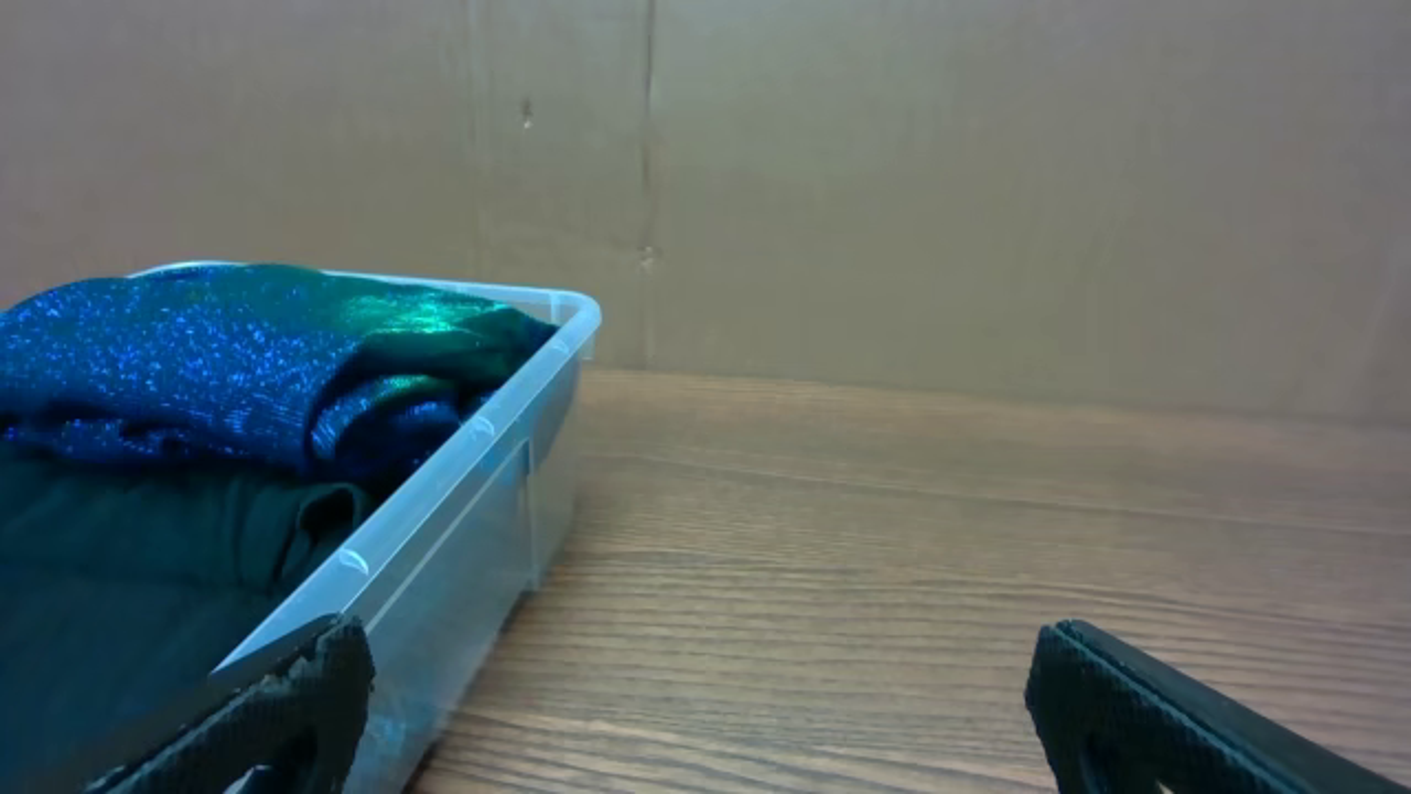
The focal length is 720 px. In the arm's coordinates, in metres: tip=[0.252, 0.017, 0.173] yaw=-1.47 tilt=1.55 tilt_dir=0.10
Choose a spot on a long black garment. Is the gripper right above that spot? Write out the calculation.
Long black garment: pixel (155, 559)
Where the gripper would land: below the picture
Offset right in the picture: about -0.175 m
Offset up in the picture: about 0.113 m
Picture right, in the arm's axes = (cos(yaw), sin(yaw)) = (cos(-1.47), sin(-1.47)) = (0.101, -0.995)
Picture up, in the arm's axes = (-sin(yaw), cos(yaw)) = (0.995, 0.101)
Move = offset right * picture right + offset up * picture up = -0.175 * (0.101, -0.995) + 0.113 * (0.995, 0.101) = (0.095, 0.186) m
Target = tip + move = (0.252, 0.017) + (0.095, 0.186) = (0.347, 0.203) m
Distance to move = sqrt(0.095^2 + 0.186^2) = 0.209 m
Lined up (within 0.02 m)? 0.209 >= 0.02, so no
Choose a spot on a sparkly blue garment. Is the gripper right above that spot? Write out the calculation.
Sparkly blue garment: pixel (281, 365)
Where the gripper would land: below the picture
Offset right in the picture: about -0.152 m
Offset up in the picture: about 0.167 m
Picture right, in the arm's axes = (cos(yaw), sin(yaw)) = (cos(-1.47), sin(-1.47)) = (0.101, -0.995)
Picture up, in the arm's axes = (-sin(yaw), cos(yaw)) = (0.995, 0.101)
Move = offset right * picture right + offset up * picture up = -0.152 * (0.101, -0.995) + 0.167 * (0.995, 0.101) = (0.151, 0.168) m
Target = tip + move = (0.252, 0.017) + (0.151, 0.168) = (0.403, 0.185) m
Distance to move = sqrt(0.151^2 + 0.168^2) = 0.226 m
Lined up (within 0.02 m)? 0.226 >= 0.02, so no
